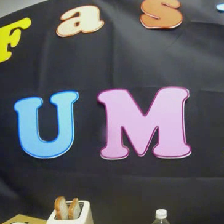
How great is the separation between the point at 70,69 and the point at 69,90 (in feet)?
0.339

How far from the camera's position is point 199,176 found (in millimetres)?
663

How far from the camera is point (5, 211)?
0.823 m

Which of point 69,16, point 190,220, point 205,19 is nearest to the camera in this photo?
point 190,220

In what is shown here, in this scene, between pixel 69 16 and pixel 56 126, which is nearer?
pixel 56 126

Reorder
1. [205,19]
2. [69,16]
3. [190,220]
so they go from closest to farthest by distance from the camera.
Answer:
[190,220], [205,19], [69,16]

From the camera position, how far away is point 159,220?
42.6 cm

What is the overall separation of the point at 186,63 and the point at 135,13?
1.148 ft

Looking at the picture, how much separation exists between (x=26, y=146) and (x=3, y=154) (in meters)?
0.159

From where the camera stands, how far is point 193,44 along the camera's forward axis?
0.736 metres

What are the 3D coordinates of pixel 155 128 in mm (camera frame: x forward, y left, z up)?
(722, -160, -65)

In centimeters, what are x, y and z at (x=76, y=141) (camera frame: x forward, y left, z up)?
(77.7, 14.0, -12.7)

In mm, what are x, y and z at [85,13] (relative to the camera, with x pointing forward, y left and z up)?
(855, 130, 554)

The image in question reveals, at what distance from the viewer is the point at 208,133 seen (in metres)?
0.680

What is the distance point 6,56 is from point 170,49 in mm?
798

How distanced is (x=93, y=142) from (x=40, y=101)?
1.029 feet

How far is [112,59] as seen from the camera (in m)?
0.794

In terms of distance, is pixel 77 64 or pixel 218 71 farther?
pixel 77 64

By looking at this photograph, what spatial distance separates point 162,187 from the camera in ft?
2.243

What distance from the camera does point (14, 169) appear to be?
2.724ft

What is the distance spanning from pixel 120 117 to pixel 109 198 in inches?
14.43

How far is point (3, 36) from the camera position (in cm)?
97.8

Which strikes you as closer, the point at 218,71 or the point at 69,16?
the point at 218,71
